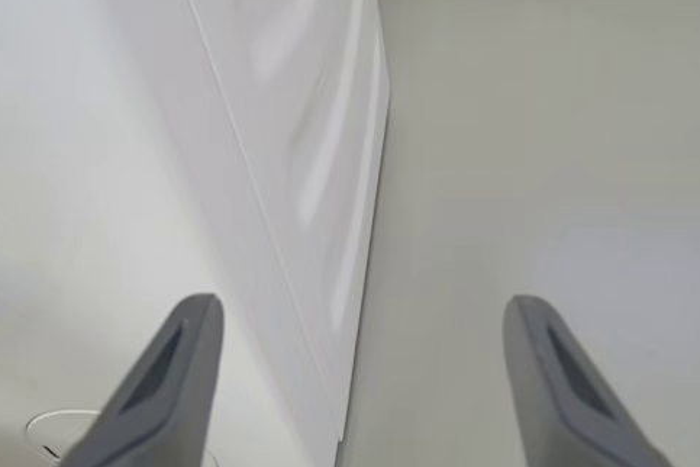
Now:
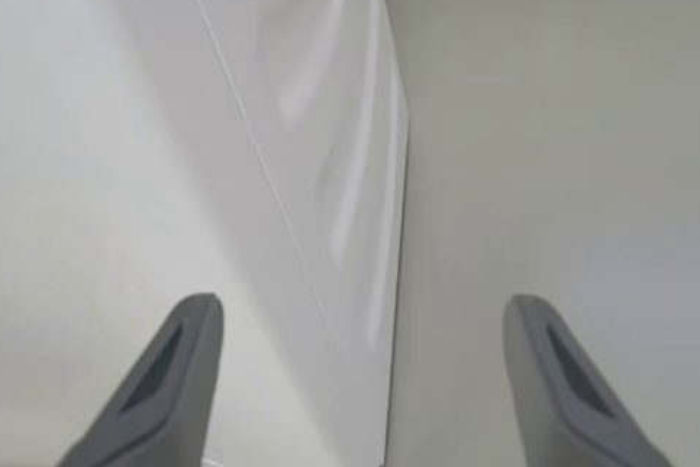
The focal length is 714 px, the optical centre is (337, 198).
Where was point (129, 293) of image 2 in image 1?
[82, 248]
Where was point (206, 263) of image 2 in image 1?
[164, 219]
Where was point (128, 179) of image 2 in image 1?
[83, 122]
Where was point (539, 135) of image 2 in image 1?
[520, 117]
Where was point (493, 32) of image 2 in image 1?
[480, 11]
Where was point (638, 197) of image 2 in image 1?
[615, 186]
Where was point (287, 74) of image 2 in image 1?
[264, 29]
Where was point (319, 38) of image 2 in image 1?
out of view
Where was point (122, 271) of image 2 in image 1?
[74, 224]
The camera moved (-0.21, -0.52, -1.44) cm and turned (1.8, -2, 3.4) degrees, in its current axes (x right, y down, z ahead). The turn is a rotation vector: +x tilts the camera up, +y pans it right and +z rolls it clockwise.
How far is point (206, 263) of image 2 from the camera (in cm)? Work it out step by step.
In image 1: (164, 219)
Lens distortion: small
With the camera's turn undone = (164, 219) rotated by (-1.8, 2, -3.4) degrees = (192, 251)
Shift in x = 192 - 206 = -14 px
Pixels from centre = 192 - 337 = -145 px
Depth = (focal length * move right - pixels from centre * move ahead) / shift = (714 * (-0.21) - (-145) * (-1.44)) / (-14) = (-149.94 - 208.8) / (-14) = -358.74 / (-14) = 25.6 cm
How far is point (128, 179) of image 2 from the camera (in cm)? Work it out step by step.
In image 1: (83, 122)
Lens distortion: small
With the camera's turn undone = (83, 122) rotated by (-1.8, 2, -3.4) degrees = (108, 160)
Shift in x = 108 - 128 = -20 px
Pixels from centre = 108 - 337 = -229 px
Depth = (focal length * move right - pixels from centre * move ahead) / shift = (714 * (-0.21) - (-229) * (-1.44)) / (-20) = (-149.94 - 329.76) / (-20) = -479.7 / (-20) = 24.0 cm
